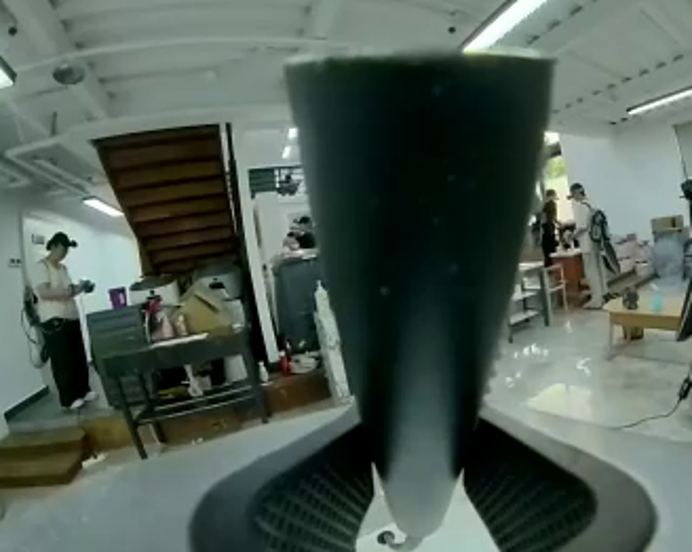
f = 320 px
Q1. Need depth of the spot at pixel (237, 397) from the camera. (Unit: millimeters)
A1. Approximately 2374 mm

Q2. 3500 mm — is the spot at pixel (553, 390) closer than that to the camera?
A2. Yes

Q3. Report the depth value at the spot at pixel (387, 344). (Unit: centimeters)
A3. Approximately 6.3 cm

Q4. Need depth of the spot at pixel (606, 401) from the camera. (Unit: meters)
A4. Approximately 1.661 m

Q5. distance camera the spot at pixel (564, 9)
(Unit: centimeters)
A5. Approximately 162.2 cm

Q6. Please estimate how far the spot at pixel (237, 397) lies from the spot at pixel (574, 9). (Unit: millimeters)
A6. Approximately 4044 mm

